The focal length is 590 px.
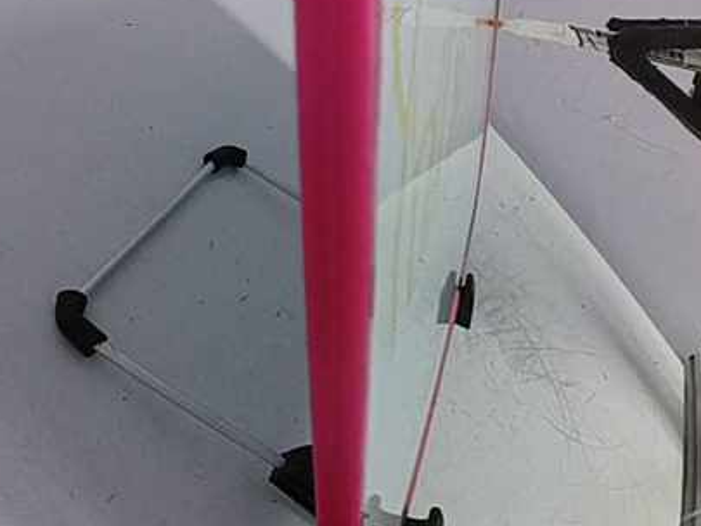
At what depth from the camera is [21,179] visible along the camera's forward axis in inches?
8.62

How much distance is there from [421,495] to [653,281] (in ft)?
1.753

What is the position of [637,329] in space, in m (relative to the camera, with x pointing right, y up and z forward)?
(0.315, -0.072, 0.592)

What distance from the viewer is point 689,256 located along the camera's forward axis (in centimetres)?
62.9

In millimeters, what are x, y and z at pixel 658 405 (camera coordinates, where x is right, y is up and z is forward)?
(297, -137, 504)

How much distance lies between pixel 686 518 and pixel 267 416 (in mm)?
395

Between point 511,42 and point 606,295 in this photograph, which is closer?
point 606,295

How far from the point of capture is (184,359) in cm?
22.2

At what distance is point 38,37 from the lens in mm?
275

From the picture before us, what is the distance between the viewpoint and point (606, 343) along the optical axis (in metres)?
0.506

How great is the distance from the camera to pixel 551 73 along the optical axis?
25.35 inches

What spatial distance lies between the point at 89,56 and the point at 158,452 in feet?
0.727

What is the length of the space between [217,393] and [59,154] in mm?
128

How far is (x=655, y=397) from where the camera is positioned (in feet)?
1.686

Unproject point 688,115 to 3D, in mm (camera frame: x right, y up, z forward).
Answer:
(160, 70, 242)

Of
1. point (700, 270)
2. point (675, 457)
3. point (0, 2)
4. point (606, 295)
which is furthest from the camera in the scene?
point (700, 270)

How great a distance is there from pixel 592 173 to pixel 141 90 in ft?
1.767

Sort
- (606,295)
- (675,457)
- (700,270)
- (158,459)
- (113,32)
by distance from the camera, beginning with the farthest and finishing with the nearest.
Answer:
(700,270), (606,295), (675,457), (113,32), (158,459)

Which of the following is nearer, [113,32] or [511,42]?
[113,32]

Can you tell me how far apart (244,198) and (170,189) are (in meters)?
0.045

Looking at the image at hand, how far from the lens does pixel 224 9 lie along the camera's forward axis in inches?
16.78

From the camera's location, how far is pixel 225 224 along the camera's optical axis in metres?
0.284
